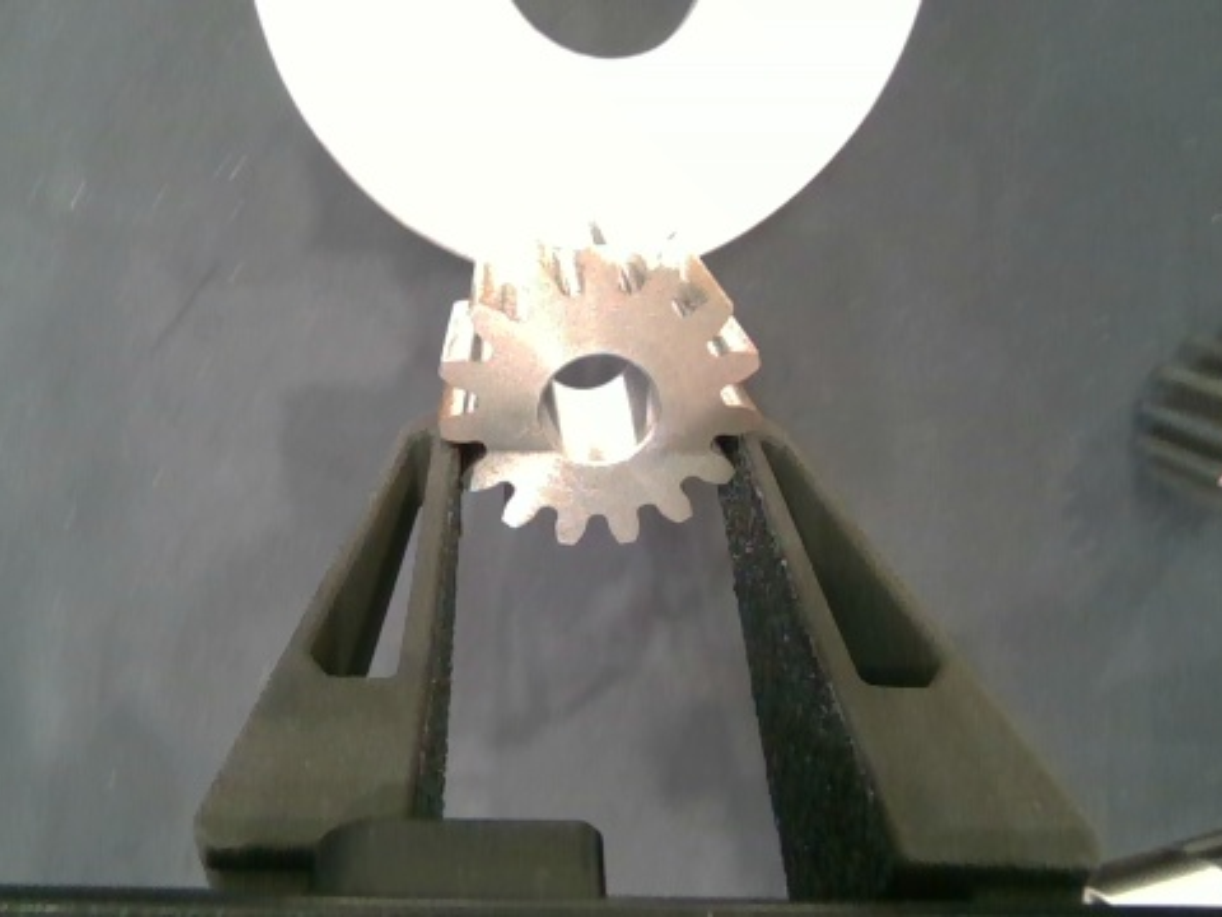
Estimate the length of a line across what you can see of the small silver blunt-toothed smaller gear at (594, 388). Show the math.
True size ≈ 3.9 cm
Edge pixels: (445, 395), (740, 383)
Size in pixels = √((740 - 445)² + (395 - 383)²) = 295 px
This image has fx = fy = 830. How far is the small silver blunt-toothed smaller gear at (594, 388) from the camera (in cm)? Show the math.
Depth = focal length · true size / size in pixels = 830 · 3.9 / 295 = 11.0 cm
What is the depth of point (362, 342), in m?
0.201
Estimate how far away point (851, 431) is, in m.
0.224
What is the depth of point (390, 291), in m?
0.197
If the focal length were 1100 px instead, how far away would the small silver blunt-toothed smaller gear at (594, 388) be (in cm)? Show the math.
Depth = focal length · true size / size in pixels = 1100 · 3.9 / 295 = 14.5 cm
